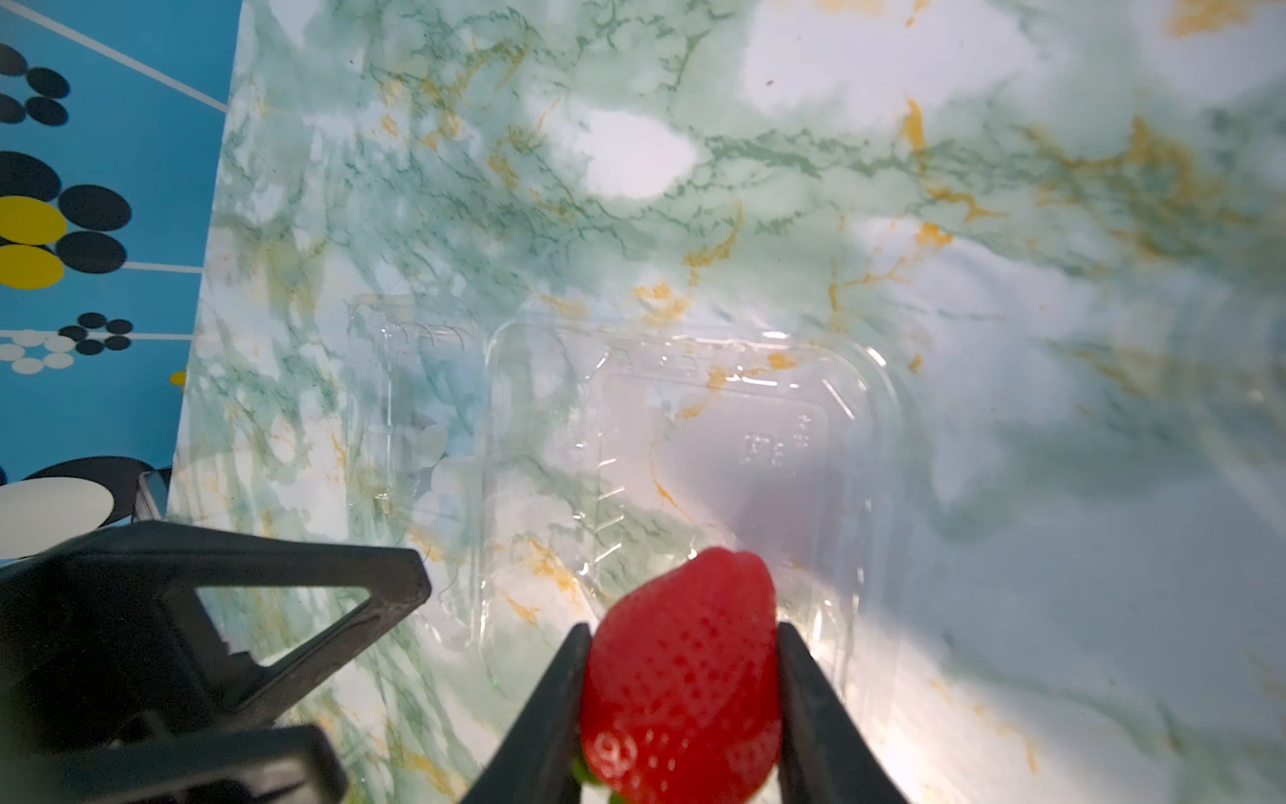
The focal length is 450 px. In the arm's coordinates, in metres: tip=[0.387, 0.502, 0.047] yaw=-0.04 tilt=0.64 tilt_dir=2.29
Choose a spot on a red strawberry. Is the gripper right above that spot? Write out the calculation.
Red strawberry: pixel (682, 683)
Going straight down, the gripper lands at: (670, 649)
Offset right in the image ≈ 0.011 m
Offset up in the image ≈ 0.005 m, after correcting for the viewing angle (in raw pixels, the point is below the landing spot)
Image right, in the arm's axes = (cos(yaw), sin(yaw)) = (cos(-0.04), sin(-0.04)) = (0.999, -0.040)
Image up, in the arm's axes = (-sin(yaw), cos(yaw)) = (0.040, 0.999)
Move = offset right × image right + offset up × image up = 0.011 × (0.999, -0.040) + 0.005 × (0.040, 0.999) = (0.011, 0.005) m
New position = tip + move = (0.387, 0.502) + (0.011, 0.005) = (0.398, 0.507) m
Distance to move = √(0.011² + 0.005²) = 0.012 m
Lined up (within 0.02 m)? 0.012 < 0.02, so yes
